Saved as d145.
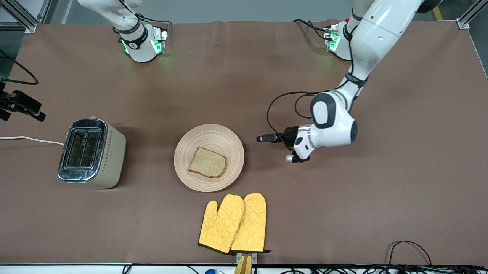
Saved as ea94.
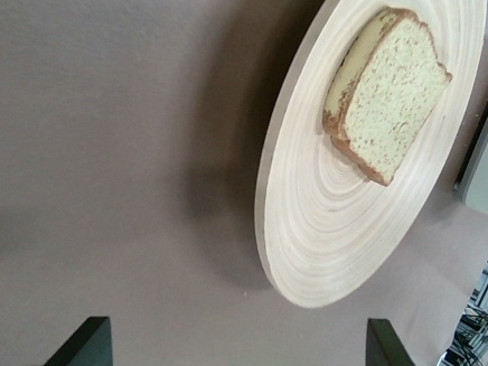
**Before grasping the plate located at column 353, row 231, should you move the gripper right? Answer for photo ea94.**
Yep.

